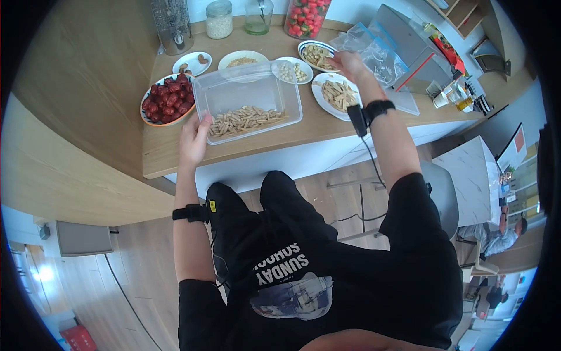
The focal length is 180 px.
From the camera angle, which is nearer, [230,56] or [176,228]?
[176,228]

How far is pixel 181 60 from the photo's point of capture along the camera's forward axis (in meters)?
0.45

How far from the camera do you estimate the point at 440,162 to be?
4.708ft

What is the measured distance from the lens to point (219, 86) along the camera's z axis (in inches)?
15.36

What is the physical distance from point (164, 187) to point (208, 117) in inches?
11.23

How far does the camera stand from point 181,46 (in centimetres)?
47.2

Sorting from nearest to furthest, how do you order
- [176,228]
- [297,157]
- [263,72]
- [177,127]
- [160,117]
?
1. [176,228]
2. [160,117]
3. [177,127]
4. [263,72]
5. [297,157]

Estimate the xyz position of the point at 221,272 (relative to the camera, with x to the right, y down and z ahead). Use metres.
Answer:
(-0.147, 0.273, 0.408)

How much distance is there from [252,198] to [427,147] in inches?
86.92

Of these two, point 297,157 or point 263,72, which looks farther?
point 297,157

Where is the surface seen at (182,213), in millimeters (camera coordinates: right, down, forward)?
(-188, 86, 317)

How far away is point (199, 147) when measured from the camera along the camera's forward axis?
0.33 meters

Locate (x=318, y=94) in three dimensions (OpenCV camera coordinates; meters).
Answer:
(0.122, -0.218, 0.484)

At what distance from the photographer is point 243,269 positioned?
0.38 meters

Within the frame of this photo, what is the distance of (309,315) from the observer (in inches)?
7.69

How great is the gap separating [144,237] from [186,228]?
1.17m

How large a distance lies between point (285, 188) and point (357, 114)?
0.43 metres

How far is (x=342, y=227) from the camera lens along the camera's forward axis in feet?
4.10

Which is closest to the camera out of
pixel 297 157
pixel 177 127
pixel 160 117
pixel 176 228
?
pixel 176 228

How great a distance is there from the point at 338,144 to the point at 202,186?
0.66 metres

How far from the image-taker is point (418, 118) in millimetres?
669

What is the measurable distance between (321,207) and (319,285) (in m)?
1.07
